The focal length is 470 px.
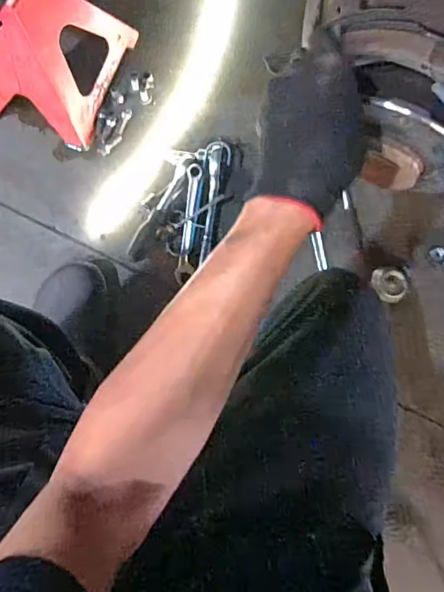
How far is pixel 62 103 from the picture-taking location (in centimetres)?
68.8

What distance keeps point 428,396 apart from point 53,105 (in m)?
0.743

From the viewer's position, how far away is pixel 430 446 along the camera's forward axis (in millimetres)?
796

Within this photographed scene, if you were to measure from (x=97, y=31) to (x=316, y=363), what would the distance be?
0.605 meters

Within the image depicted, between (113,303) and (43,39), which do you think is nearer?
(43,39)

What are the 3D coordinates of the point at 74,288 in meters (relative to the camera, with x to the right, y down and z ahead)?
(-0.227, -0.017, 0.710)

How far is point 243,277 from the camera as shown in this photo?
306mm

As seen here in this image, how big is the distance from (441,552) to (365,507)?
0.381m

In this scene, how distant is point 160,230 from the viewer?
0.748m

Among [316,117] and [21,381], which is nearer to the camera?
[316,117]

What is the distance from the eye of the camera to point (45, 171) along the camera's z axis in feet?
2.514

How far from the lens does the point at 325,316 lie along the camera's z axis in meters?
0.566

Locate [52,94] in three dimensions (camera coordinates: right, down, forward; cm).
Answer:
(-27.1, -32.1, 67.2)

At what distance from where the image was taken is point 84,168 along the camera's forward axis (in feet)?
2.490

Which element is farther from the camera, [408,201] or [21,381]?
[408,201]

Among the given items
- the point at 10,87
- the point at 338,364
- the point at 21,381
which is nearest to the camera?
the point at 21,381

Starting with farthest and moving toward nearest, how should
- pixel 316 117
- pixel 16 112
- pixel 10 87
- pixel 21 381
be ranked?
1. pixel 16 112
2. pixel 10 87
3. pixel 21 381
4. pixel 316 117

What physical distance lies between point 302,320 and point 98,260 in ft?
1.238

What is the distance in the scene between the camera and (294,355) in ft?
1.757

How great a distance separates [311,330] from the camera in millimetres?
552

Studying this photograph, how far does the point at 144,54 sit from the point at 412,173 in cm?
60.7

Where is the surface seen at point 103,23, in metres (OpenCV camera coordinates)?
(-0.199, -0.456, 0.688)

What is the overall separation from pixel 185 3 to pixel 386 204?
1.627 feet
